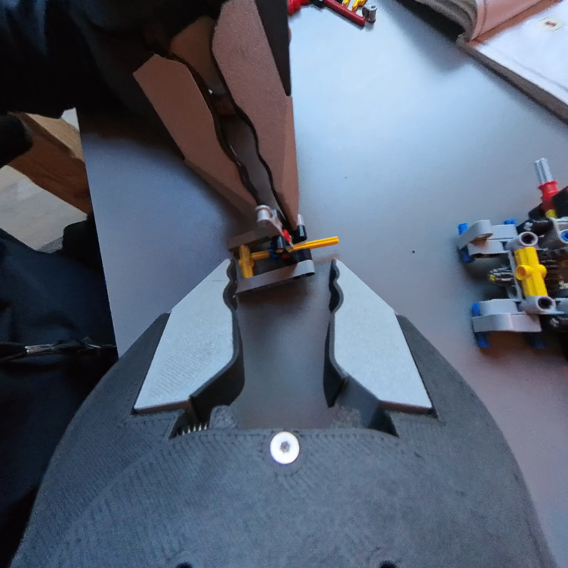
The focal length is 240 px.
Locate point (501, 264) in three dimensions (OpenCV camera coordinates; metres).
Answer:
(0.126, -0.011, 0.138)

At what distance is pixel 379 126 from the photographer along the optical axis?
0.181 metres

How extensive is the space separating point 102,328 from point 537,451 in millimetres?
321

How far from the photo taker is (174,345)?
78 mm

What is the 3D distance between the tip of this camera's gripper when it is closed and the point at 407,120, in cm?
14.5

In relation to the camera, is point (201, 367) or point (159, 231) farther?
point (159, 231)

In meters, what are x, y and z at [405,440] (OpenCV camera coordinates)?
(0.028, 0.036, 0.055)

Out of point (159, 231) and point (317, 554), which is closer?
point (317, 554)

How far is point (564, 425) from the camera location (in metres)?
0.114

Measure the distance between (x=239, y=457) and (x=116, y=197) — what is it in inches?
9.21

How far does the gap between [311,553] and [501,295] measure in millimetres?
158

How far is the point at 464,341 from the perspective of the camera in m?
0.131

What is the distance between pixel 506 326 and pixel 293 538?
126mm

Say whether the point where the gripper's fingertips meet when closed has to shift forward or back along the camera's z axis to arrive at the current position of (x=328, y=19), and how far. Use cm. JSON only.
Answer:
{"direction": "forward", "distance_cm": 7.2}

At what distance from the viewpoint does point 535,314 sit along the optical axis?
0.374 feet

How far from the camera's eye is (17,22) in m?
0.177

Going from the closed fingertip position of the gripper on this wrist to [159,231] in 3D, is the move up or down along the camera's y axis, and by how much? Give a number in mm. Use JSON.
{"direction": "up", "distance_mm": 27}

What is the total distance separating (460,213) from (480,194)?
18mm

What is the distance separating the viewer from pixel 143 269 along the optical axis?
180 millimetres

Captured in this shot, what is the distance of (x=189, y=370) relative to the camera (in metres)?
0.070

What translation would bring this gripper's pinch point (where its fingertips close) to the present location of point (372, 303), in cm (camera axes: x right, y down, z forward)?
(3.7, 2.2, -5.5)

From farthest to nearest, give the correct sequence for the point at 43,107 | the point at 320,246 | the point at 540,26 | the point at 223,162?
1. the point at 43,107
2. the point at 540,26
3. the point at 320,246
4. the point at 223,162

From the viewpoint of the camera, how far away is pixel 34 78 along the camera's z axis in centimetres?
20.4

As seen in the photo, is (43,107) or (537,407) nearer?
(537,407)

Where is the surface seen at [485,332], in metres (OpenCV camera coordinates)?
(0.107, 0.026, 0.126)

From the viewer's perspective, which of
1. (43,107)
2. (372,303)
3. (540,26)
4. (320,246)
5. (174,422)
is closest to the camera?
(174,422)

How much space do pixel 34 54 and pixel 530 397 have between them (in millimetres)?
407
